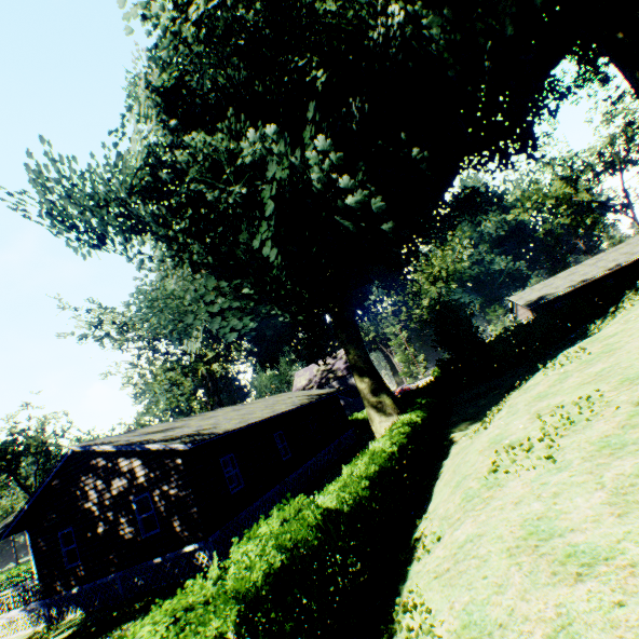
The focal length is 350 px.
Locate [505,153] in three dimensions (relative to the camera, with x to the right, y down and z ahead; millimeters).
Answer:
(10409, -9267, 19507)

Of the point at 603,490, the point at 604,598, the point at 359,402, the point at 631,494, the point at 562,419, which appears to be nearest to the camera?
the point at 604,598

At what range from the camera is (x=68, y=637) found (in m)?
12.5

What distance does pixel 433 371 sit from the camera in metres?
41.2

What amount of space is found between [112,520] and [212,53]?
20857 mm

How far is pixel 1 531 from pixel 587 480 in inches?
1000

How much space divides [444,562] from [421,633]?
3.85ft

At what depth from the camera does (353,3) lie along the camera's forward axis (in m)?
11.4

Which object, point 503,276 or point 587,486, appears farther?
point 503,276

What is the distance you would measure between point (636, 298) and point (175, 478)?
732 inches

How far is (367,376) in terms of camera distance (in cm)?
1998

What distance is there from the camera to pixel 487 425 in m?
10.2

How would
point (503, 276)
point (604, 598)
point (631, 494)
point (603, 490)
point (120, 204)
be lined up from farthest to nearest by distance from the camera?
point (503, 276) → point (120, 204) → point (603, 490) → point (631, 494) → point (604, 598)

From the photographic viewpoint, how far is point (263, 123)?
509 inches

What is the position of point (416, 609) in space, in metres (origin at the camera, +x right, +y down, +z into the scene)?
(1.40, 4.21, 5.00)

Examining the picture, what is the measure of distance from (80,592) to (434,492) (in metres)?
16.5

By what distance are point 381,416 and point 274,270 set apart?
11.1 meters

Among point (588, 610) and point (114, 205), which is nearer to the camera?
point (588, 610)

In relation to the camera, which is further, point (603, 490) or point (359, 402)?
point (359, 402)

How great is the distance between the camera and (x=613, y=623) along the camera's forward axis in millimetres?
3042

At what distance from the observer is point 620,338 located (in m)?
9.62

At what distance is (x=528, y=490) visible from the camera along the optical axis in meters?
5.54

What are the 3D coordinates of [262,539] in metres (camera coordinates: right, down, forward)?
(-1.04, 4.02, 6.27)
